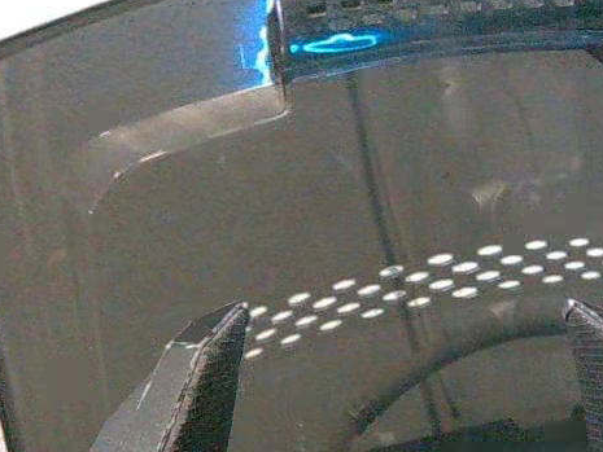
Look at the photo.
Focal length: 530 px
Which is farther from the spot the photo was taken from, the point at (192, 439) or the point at (448, 284)? Format: JSON
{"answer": "point at (448, 284)"}

If I'm looking through this camera, how far away is the point at (291, 80)? (in m) Format: JSON
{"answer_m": 0.232}

Work out which of the point at (177, 132) and the point at (241, 341) is closer to the camera. Format: JSON
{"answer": "point at (241, 341)"}

depth from camera for the point at (403, 7)
(in m) Format: JSON
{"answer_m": 0.228}

How far away from the viewer does the point at (572, 87) sit? (in m) Format: JSON
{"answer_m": 0.246}

